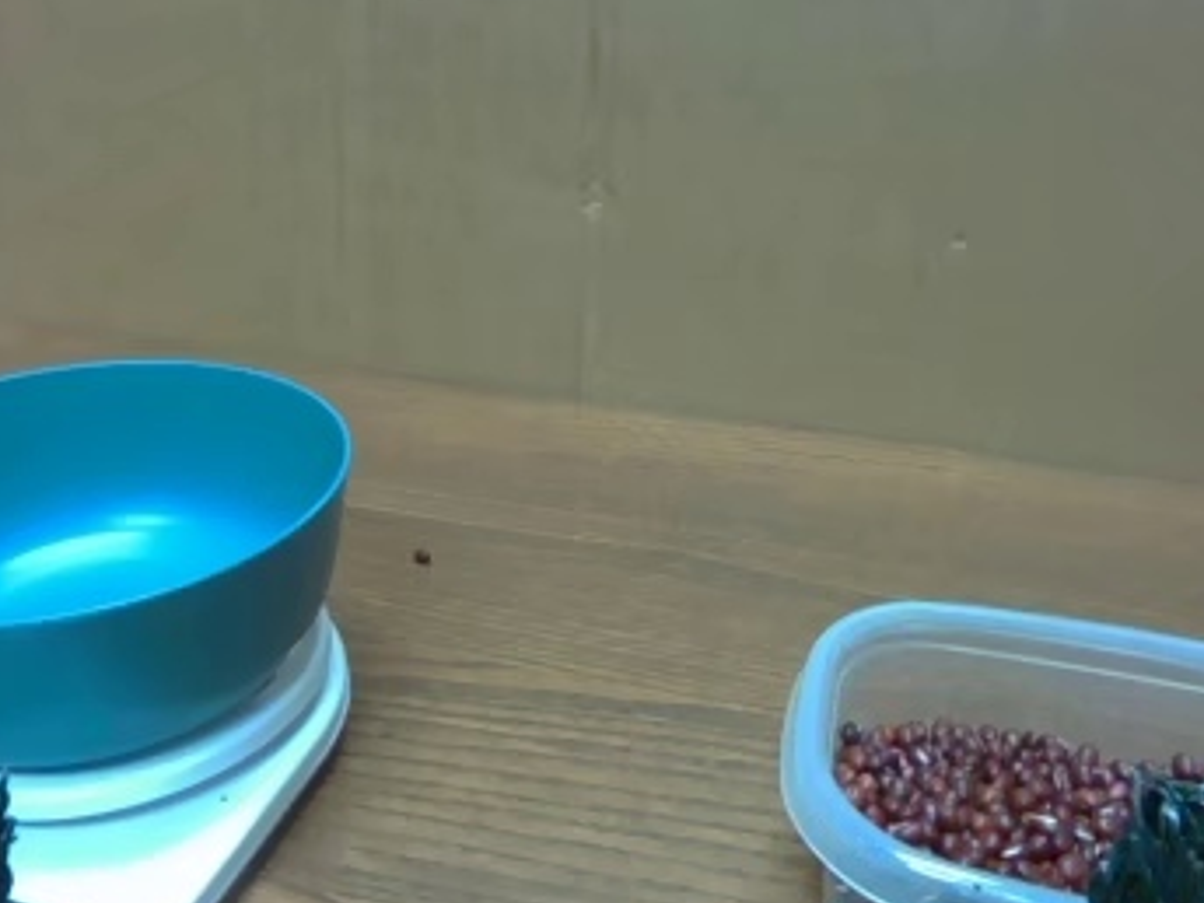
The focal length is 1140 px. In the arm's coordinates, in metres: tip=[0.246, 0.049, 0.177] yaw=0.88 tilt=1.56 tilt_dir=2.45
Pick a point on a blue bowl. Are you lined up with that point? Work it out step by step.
Blue bowl: at (40, 551)
Going straight down, the gripper lands: below the image
Offset right in the image ≈ -0.181 m
Offset up in the image ≈ 0.269 m
Image right, in the arm's axes = (cos(yaw), sin(yaw)) = (cos(0.88), sin(0.88)) = (0.637, 0.771)
Image up, in the arm's axes = (-sin(yaw), cos(yaw)) = (-0.771, 0.637)
Move = offset right * image right + offset up * image up = -0.181 * (0.637, 0.771) + 0.269 * (-0.771, 0.637) = (-0.323, 0.032) m
Target = tip + move = (0.246, 0.049) + (-0.323, 0.032) = (-0.077, 0.081) m
Length of the move = sqrt((-0.323)^2 + 0.032^2) = 0.325 m
Lined up (within 0.02 m)? 0.325 >= 0.02, so no
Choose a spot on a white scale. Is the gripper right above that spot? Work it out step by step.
White scale: at (141, 834)
Going straight down, the gripper lands: below the image
Offset right in the image ≈ -0.111 m
Offset up in the image ≈ 0.163 m
Image right, in the arm's axes = (cos(yaw), sin(yaw)) = (cos(0.88), sin(0.88)) = (0.637, 0.771)
Image up, in the arm's axes = (-sin(yaw), cos(yaw)) = (-0.771, 0.637)
Move = offset right * image right + offset up * image up = -0.111 * (0.637, 0.771) + 0.163 * (-0.771, 0.637) = (-0.196, 0.018) m
Target = tip + move = (0.246, 0.049) + (-0.196, 0.018) = (0.050, 0.067) m
Length of the move = sqrt((-0.196)^2 + 0.018^2) = 0.197 m
Lined up (within 0.02 m)? 0.197 >= 0.02, so no
